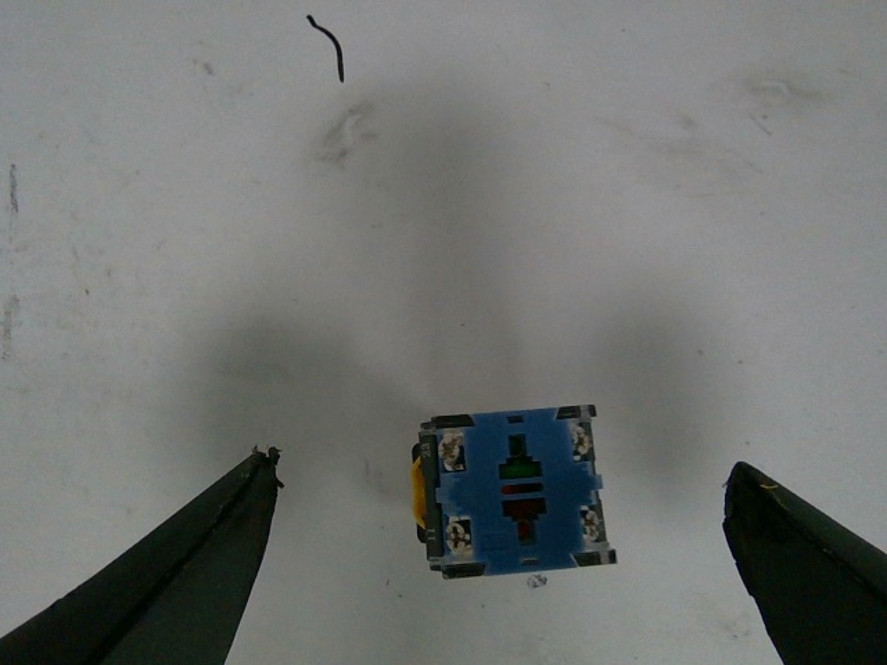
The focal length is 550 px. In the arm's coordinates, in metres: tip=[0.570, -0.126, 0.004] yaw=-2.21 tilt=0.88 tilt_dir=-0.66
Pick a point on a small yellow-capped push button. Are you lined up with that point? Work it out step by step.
Small yellow-capped push button: pixel (513, 509)
Going straight down, the gripper lands at: (492, 456)
Offset right in the image ~ 0.004 m
Offset up in the image ~ -0.008 m
Image right, in the arm's axes = (cos(yaw), sin(yaw)) = (cos(-2.21), sin(-2.21)) = (-0.597, -0.803)
Image up, in the arm's axes = (-sin(yaw), cos(yaw)) = (0.803, -0.597)
Move = offset right * image right + offset up * image up = 0.004 * (-0.597, -0.803) + (-0.008) * (0.803, -0.597) = (-0.009, 0.002) m
New position = tip + move = (0.570, -0.126) + (-0.009, 0.002) = (0.561, -0.124) m
Length of the move = sqrt((-0.009)**2 + 0.002**2) = 0.009 m
Lined up (within 0.02 m)? 0.009 < 0.02, so yes
